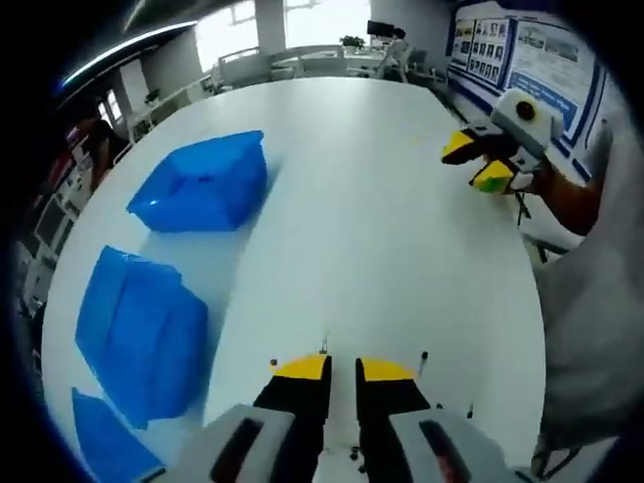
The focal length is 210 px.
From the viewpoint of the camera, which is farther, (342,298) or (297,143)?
(297,143)

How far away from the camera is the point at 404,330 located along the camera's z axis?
143 mm

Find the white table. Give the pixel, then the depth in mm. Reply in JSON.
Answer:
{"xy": [382, 231], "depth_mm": 187}

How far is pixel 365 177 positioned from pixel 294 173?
84 mm

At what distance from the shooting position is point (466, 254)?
0.572 feet

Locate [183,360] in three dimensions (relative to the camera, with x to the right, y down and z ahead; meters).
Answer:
(-0.112, 0.072, 0.112)

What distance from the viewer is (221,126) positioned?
1.155ft

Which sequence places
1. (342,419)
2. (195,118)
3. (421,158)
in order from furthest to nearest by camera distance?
1. (195,118)
2. (421,158)
3. (342,419)

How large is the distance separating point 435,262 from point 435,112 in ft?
1.432

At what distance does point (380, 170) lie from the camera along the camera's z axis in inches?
9.23

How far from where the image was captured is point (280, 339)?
0.462ft

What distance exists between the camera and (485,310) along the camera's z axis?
0.146 m

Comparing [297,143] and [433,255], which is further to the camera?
[297,143]

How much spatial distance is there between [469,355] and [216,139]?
35.1cm

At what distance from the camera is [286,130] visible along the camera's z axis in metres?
0.301

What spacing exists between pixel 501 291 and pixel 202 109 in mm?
920

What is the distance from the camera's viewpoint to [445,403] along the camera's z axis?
113mm

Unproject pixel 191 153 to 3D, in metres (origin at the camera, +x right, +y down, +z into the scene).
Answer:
(-0.202, -0.150, 0.214)
